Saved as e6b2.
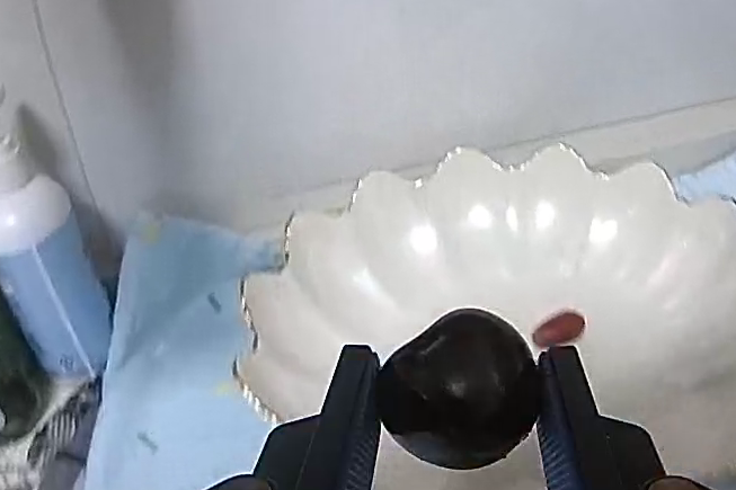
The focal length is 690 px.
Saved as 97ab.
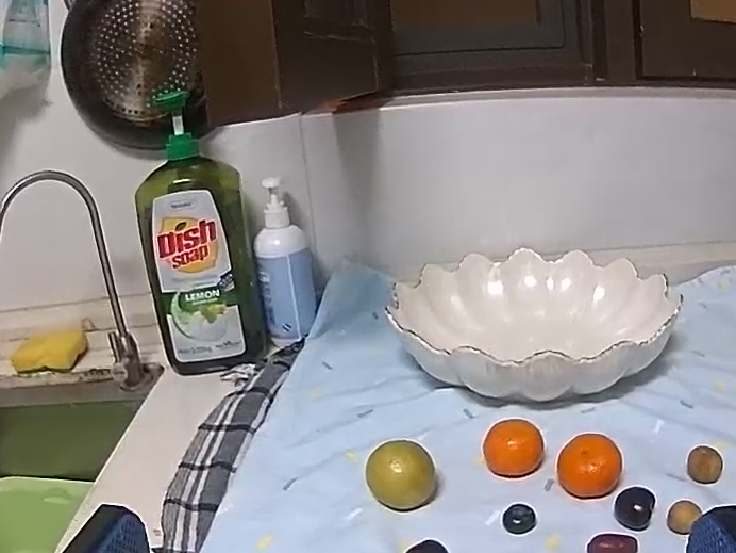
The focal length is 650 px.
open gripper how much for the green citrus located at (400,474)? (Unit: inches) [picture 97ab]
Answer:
1.9 inches wide.
